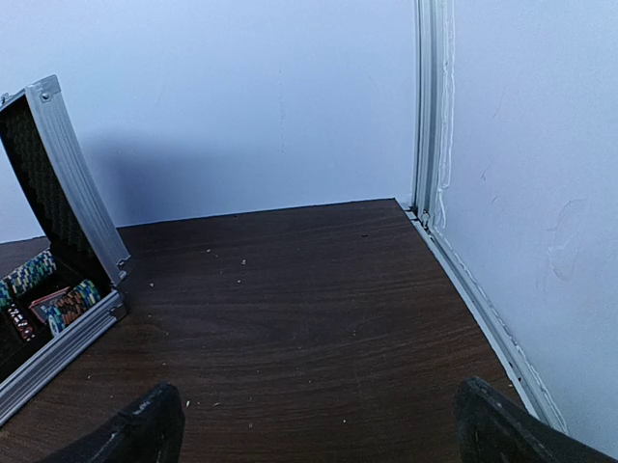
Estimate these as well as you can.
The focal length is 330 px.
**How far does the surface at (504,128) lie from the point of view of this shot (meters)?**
Around 0.285 m

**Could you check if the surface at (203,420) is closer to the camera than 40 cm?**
Yes

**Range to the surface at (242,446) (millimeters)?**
Around 182 mm

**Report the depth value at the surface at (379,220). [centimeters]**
Around 43.8 cm

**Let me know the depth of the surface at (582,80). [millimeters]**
Around 165 mm

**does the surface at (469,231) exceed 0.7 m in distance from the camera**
No

